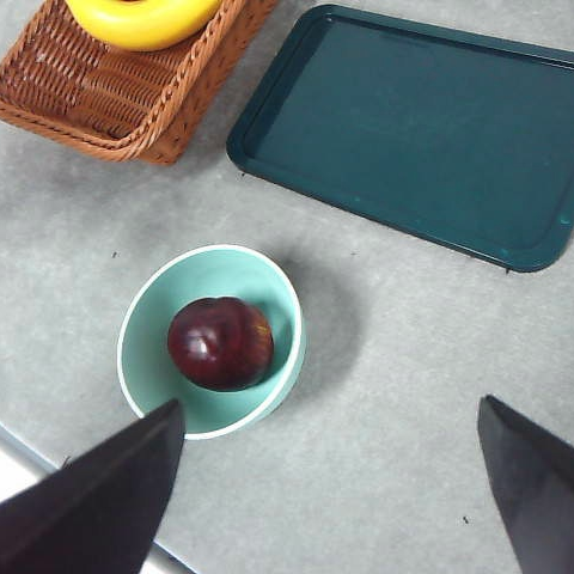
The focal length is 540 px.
Operator: To pick up the plum at pixel (220, 342), how wide is it across?
[A] 6 centimetres
[B] 5 centimetres
Robot: [A]
